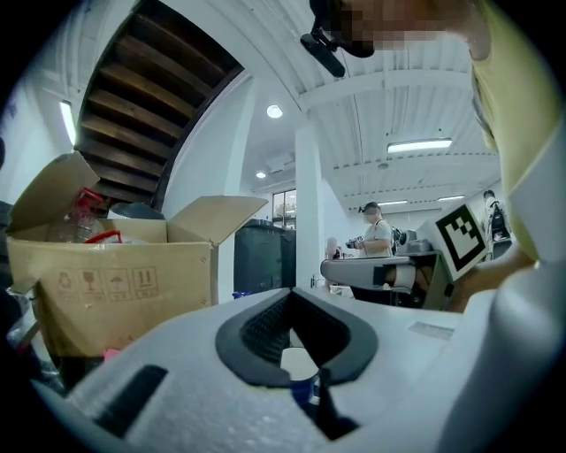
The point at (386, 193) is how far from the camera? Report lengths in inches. about 141.1in
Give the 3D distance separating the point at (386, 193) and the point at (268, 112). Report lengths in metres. about 4.280m
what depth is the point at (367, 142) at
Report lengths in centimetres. about 187.5cm
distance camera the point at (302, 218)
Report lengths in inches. about 52.2in
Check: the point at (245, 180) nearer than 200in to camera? no
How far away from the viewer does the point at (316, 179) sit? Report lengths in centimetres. about 132.2cm
